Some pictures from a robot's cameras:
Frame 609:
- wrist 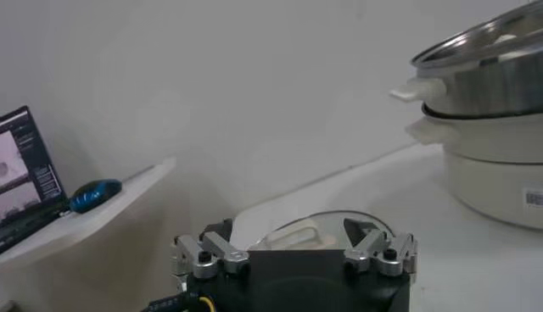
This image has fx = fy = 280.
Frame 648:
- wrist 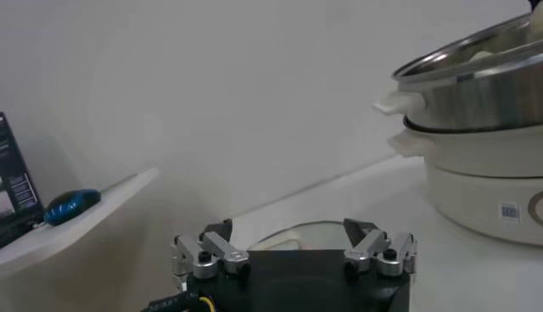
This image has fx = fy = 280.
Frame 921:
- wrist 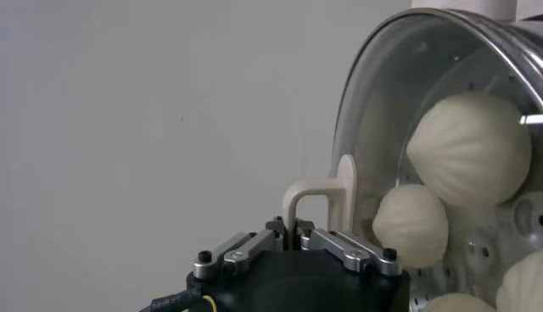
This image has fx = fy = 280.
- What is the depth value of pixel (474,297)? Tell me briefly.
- Pixel (474,297) sits about 0.202 m away.
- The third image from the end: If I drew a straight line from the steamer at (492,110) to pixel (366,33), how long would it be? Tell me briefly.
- My estimate is 0.397 m.
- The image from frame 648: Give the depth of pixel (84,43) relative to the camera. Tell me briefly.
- Around 0.628 m.
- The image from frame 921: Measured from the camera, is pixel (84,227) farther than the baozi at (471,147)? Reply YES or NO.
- YES
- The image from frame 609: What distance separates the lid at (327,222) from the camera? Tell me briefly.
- About 0.513 m.
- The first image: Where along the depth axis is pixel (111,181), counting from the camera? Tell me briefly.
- 0.474 m, roughly.
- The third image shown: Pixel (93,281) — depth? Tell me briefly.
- Estimated at 0.500 m.
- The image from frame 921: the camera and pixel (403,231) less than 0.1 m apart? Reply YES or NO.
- NO
